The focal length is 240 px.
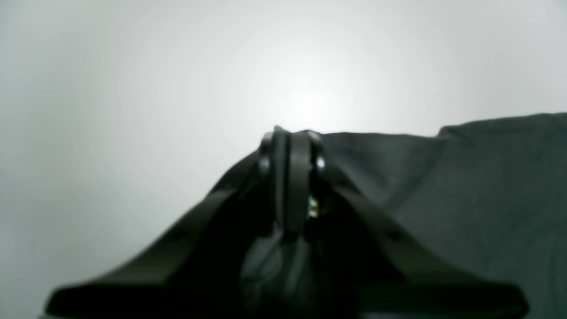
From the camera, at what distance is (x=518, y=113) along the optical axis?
0.479 ft

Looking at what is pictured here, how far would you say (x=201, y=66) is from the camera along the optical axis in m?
0.15

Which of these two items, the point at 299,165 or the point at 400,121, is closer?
the point at 299,165

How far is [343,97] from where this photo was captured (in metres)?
0.15

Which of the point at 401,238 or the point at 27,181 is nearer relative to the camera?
the point at 401,238

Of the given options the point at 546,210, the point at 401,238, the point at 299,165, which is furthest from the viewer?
the point at 546,210

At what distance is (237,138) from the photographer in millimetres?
145

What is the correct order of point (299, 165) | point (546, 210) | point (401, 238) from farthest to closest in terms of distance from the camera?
point (546, 210)
point (299, 165)
point (401, 238)

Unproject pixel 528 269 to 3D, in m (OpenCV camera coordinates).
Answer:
(0.143, 0.064, 0.141)

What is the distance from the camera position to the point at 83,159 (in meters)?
0.14

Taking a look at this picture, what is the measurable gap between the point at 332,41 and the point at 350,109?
44 millimetres

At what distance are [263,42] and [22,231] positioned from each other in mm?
185

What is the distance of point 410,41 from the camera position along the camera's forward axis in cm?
14.9

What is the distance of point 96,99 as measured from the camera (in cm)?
14.5

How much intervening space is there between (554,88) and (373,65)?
0.382 feet

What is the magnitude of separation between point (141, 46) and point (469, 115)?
20.5 cm

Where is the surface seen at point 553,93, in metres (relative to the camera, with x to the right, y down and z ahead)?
(0.167, -0.043, 0.148)

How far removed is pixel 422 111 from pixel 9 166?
253 millimetres

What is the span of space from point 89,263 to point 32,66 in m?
0.13

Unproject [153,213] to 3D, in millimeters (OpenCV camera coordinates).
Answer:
(-80, 31, 142)

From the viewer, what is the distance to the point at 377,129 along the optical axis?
14.6 cm

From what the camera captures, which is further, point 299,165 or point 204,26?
point 204,26

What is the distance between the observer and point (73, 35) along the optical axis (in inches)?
5.78
